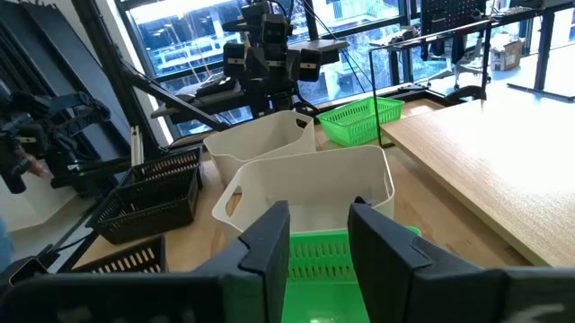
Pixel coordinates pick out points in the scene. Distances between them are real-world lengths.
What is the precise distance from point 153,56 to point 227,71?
120.73 inches

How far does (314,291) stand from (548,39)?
3.781 meters

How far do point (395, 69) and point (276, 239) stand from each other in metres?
3.343

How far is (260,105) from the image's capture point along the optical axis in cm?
74.5

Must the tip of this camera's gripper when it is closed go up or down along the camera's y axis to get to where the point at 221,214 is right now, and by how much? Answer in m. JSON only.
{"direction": "down", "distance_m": 0.040}

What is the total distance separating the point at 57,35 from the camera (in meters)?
1.642

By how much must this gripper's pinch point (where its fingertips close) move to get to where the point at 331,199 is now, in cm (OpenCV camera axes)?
(4.9, 3.6, 32.3)

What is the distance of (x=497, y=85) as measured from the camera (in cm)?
323.6

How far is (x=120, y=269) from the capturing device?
34.2 centimetres

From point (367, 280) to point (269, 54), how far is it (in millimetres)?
552

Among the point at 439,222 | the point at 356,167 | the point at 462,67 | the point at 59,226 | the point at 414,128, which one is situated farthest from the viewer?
the point at 462,67

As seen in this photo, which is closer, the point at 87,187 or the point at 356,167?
the point at 356,167

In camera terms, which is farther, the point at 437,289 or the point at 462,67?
the point at 462,67

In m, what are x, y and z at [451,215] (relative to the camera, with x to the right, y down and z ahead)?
(0.195, 0.065, 0.355)

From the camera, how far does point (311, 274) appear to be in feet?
1.001

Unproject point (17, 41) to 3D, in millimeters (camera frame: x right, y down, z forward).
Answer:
(-1361, -601, 1440)

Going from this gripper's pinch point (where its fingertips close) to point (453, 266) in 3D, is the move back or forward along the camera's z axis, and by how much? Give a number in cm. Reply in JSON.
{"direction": "back", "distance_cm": 4.9}

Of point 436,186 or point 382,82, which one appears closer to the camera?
point 436,186

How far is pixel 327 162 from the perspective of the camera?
0.411 metres

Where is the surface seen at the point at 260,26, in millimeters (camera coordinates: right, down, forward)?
(-62, -278, 593)

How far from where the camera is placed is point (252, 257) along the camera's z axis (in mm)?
64

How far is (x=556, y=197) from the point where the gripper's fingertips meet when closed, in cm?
30.4

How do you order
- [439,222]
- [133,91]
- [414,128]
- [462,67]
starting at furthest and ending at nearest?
[462,67] → [133,91] → [414,128] → [439,222]

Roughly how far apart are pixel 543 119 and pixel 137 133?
81.1 centimetres

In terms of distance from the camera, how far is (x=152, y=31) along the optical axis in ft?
9.975

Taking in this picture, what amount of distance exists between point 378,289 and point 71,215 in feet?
10.425

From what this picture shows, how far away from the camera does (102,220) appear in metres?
0.450
